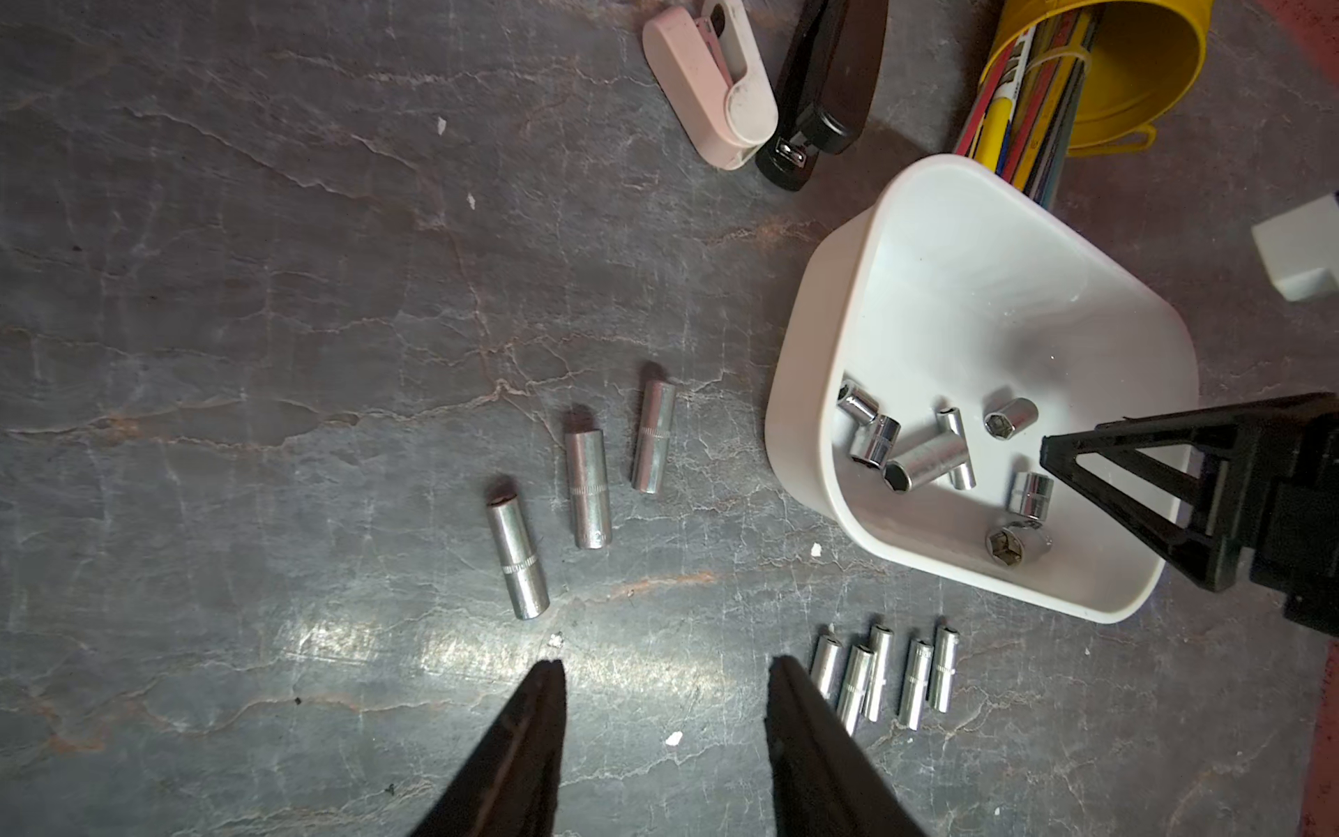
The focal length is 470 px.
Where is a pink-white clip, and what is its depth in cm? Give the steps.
Pixel: (704, 59)
Endpoints: (669, 100), (764, 67)
Apparent size = √((764 - 669)² + (100 - 67)²) = 101 px
True size ≈ 4.4 cm
Distance = focal length × true size / apparent size = 470 × 4.4 / 101 = 20.5 cm
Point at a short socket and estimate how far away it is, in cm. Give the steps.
Pixel: (1011, 420)
Endpoints: (987, 431), (1035, 405)
Apparent size = √((1035 - 987)² + (431 - 405)²) = 55 px
True size ≈ 3.6 cm
Distance = focal length × true size / apparent size = 470 × 3.6 / 55 = 30.8 cm
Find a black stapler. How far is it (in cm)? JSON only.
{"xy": [830, 71], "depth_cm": 20.3}
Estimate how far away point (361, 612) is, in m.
0.188
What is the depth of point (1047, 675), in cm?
33.0
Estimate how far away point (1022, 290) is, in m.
0.269
